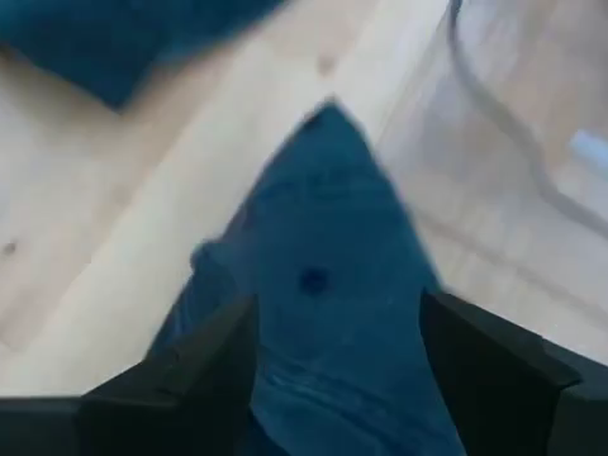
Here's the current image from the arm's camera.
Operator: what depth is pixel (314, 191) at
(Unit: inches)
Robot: It's 8.2 in away.
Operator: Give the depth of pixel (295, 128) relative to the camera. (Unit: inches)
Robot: Close to 9.0 in.
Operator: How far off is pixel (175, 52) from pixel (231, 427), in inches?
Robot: approx 7.5 in
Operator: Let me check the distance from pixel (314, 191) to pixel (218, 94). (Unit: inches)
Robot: Roughly 3.1 in.
